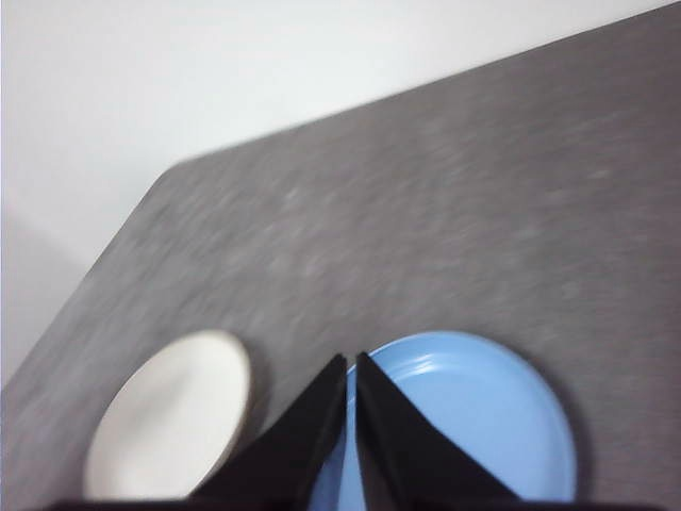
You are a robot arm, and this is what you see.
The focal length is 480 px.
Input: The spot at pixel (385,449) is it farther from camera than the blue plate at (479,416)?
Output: No
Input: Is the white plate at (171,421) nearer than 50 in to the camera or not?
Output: Yes
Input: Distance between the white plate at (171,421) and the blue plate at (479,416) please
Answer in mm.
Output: 326 mm
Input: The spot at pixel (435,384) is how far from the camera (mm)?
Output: 389 mm
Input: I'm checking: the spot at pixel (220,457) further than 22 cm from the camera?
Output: Yes
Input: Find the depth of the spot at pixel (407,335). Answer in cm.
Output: 44.0 cm
